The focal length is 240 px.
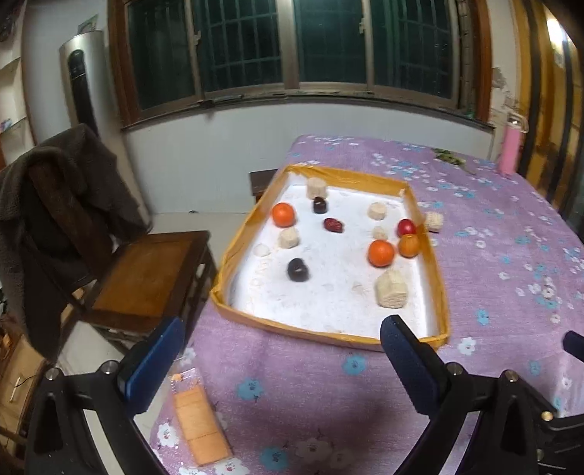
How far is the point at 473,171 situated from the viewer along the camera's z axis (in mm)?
560

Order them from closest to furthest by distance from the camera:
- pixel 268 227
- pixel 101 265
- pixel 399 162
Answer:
pixel 268 227 → pixel 399 162 → pixel 101 265

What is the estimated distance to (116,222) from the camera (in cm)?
74.0

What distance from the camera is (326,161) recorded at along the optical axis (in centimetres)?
55.7

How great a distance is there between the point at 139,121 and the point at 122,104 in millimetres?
222

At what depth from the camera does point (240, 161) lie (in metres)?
1.514

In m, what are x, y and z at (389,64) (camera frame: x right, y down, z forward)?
(0.609, -1.065, 1.083)

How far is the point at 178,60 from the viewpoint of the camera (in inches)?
46.67

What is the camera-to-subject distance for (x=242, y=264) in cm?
27.7

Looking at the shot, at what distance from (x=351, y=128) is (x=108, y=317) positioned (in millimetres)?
1473

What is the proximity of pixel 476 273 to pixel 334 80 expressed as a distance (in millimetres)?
1410

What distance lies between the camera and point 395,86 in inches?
46.24

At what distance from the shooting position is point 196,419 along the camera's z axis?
0.456 feet

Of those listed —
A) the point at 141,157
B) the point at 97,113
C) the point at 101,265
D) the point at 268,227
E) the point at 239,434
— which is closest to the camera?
the point at 239,434

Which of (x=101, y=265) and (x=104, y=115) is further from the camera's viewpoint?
(x=104, y=115)

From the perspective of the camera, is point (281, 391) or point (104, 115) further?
point (104, 115)

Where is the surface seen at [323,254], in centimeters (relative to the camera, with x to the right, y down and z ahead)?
(4.0, 2.1, 29.8)

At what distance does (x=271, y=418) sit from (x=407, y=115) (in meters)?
1.513

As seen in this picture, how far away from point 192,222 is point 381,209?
5.437 feet

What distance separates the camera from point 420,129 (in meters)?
1.197

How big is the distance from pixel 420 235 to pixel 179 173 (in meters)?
1.733

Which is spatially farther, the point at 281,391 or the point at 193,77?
the point at 193,77

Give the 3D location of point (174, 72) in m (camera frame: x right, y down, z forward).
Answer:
(-0.815, -1.193, 1.245)
